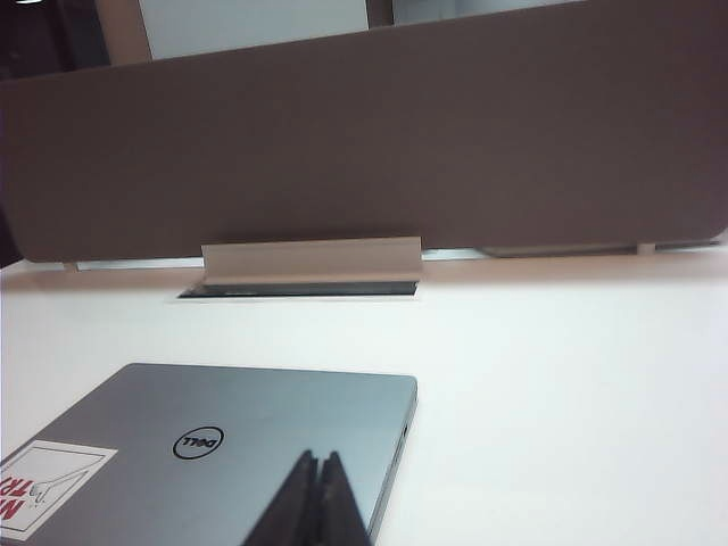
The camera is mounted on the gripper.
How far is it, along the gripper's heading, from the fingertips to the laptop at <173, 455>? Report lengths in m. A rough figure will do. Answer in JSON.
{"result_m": 0.21}
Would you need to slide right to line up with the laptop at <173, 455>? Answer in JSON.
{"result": false}
